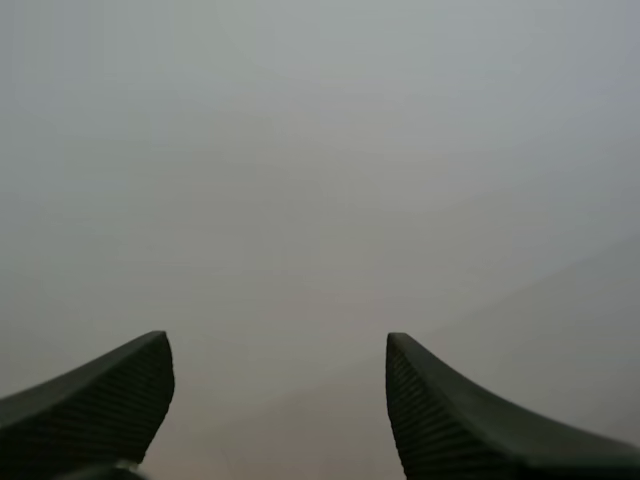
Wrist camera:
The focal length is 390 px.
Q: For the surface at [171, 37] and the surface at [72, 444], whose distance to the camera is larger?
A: The surface at [171, 37].
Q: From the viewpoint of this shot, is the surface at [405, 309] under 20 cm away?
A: Nope
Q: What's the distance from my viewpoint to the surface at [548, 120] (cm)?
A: Close to 34.0 cm.
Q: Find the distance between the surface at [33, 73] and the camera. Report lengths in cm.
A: Depth: 37.5 cm.
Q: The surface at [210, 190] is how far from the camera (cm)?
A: About 40.2 cm.
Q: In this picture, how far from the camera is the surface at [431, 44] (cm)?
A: Somewhere near 32.8 cm.
